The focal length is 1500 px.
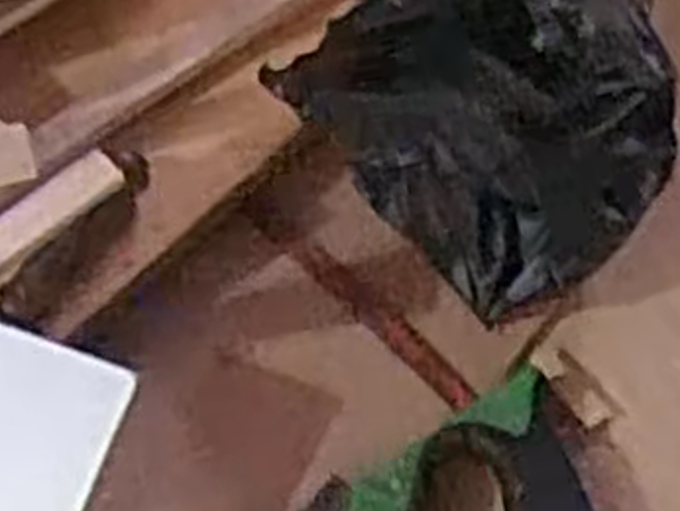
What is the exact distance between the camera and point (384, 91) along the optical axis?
659 mm

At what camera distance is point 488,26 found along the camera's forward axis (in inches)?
25.78

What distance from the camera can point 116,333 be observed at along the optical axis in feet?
2.230

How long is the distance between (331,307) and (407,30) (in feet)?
0.442

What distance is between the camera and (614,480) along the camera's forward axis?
25.94 inches

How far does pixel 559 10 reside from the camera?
2.138 ft

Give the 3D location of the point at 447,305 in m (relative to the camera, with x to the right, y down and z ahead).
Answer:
(0.050, 0.023, 0.695)

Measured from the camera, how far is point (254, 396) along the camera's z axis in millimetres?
677

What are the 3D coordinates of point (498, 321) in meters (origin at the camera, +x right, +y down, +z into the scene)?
(0.072, 0.030, 0.687)

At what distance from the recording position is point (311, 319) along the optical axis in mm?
697

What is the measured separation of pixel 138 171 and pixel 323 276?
9.9 centimetres

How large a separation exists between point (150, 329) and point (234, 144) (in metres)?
0.095

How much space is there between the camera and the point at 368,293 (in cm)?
70.4

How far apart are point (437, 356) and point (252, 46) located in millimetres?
175

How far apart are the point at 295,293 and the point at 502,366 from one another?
10.1cm

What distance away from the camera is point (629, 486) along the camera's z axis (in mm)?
658

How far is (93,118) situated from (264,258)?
0.103 metres

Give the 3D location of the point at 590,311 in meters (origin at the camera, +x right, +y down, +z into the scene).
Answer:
(0.115, 0.026, 0.689)
